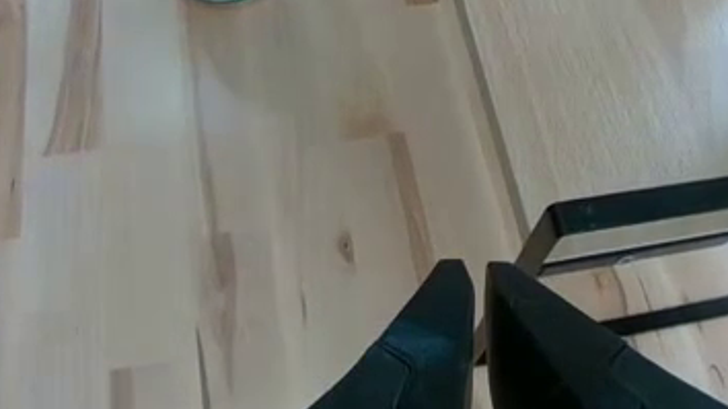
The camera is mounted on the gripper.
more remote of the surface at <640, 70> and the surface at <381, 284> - The surface at <381, 284>.
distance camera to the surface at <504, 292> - 9.0 centimeters.
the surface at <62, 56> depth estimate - 42.8 centimeters.
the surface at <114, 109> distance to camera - 41.2 centimeters.
